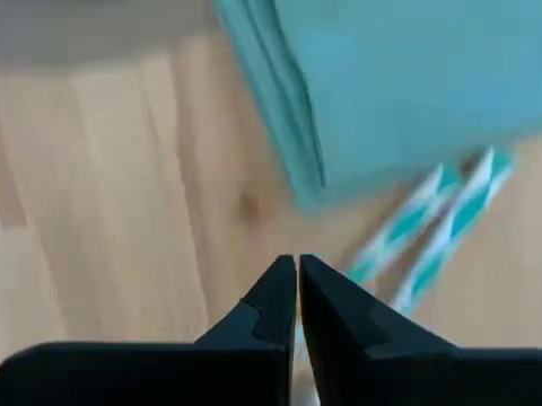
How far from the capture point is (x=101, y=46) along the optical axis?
17.3cm

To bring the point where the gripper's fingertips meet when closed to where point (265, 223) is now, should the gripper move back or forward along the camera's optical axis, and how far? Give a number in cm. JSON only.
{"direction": "forward", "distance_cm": 8.1}

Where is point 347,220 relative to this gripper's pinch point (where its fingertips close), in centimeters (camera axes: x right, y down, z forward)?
(3.5, -1.2, 8.1)

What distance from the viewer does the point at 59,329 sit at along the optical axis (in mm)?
202

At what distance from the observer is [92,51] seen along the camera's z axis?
173 millimetres

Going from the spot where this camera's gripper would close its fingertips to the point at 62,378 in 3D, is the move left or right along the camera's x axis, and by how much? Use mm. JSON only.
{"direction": "left", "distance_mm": 24}

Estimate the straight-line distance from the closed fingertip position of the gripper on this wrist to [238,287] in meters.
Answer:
0.094

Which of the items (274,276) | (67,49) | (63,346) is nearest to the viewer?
(63,346)

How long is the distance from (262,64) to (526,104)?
12.7 centimetres

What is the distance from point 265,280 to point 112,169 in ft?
0.441

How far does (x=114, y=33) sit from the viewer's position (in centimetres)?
17.2

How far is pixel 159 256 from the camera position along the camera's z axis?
19.4cm

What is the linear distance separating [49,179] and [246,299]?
0.162m

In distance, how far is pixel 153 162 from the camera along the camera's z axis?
18.4cm

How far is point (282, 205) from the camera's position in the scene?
0.189 metres

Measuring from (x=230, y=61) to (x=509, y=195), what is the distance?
154mm

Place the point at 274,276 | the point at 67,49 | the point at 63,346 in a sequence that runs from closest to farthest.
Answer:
the point at 63,346
the point at 274,276
the point at 67,49

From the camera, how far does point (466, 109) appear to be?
0.180 meters

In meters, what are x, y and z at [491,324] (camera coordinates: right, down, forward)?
(0.120, 0.066, 0.203)

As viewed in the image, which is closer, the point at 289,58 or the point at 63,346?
the point at 63,346

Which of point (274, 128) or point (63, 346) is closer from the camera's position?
point (63, 346)

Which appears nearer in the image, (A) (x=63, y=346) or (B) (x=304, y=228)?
(A) (x=63, y=346)

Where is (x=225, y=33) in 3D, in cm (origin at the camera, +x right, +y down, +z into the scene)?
(-2.2, -8.0, 17.2)

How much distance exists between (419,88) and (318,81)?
48 mm

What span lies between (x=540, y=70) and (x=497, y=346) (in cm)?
14.9

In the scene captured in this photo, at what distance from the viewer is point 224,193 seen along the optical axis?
0.614 feet

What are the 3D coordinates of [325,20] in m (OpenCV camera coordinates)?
(0.025, -0.084, 0.170)
